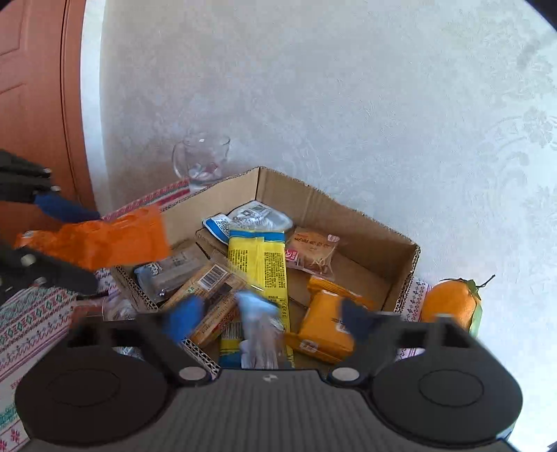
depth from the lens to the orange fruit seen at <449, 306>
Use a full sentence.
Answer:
In this image, the depth of the orange fruit seen at <449, 306> is roughly 23.5 centimeters.
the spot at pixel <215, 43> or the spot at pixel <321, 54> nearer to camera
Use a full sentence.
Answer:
Of the spot at pixel <215, 43> and the spot at pixel <321, 54>, the shallower in depth is the spot at pixel <321, 54>.
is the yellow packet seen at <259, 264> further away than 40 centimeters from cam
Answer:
no
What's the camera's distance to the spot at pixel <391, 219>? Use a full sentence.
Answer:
From the lens, the spot at pixel <391, 219> is about 32.9 centimeters away.
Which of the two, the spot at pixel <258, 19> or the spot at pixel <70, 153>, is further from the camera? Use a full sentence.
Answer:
Comparing the spot at pixel <258, 19> with the spot at pixel <70, 153>, the object at greater depth is the spot at pixel <70, 153>.
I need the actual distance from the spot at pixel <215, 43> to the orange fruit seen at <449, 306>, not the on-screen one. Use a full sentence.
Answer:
The distance of the spot at pixel <215, 43> from the orange fruit seen at <449, 306> is about 51.8 centimeters.
